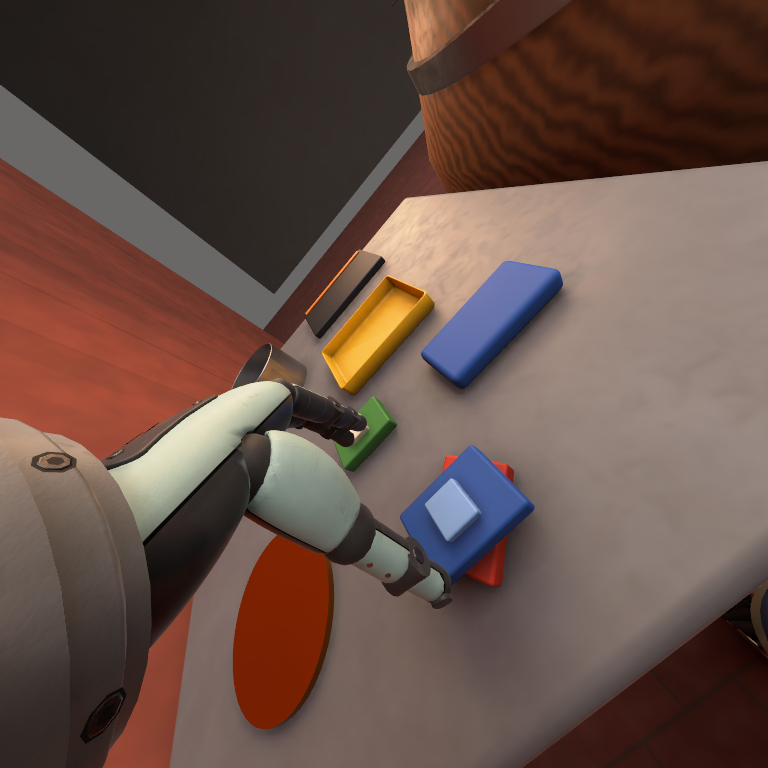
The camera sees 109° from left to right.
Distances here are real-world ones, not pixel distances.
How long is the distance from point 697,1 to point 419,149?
14.679 feet

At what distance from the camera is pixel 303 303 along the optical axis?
12.556 ft

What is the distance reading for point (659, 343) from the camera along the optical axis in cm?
21.4

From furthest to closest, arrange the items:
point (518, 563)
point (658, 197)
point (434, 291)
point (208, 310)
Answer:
point (208, 310)
point (434, 291)
point (658, 197)
point (518, 563)

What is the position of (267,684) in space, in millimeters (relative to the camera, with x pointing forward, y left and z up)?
(285, 123, -317)

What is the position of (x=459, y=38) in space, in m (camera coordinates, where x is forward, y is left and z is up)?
(0.494, -0.138, 0.633)

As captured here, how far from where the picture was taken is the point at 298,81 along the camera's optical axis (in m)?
4.10

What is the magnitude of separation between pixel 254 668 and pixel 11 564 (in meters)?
0.43

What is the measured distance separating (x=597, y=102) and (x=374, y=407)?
0.59 meters

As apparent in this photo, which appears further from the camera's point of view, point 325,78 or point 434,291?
point 325,78

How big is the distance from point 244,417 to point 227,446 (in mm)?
13

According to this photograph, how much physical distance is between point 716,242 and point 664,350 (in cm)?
10.7

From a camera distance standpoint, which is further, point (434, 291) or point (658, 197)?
point (434, 291)

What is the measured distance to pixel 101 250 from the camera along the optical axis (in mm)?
1341

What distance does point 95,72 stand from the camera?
3370mm

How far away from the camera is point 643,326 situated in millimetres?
227

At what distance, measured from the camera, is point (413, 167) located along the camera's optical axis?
3.58 meters

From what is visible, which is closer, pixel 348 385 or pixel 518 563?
pixel 518 563

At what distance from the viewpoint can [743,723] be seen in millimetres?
539

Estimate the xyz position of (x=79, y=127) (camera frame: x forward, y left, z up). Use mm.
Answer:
(3522, 3976, 3349)

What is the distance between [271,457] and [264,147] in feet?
19.65

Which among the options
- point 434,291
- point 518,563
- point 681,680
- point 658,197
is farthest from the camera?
point 681,680

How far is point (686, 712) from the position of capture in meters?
0.58
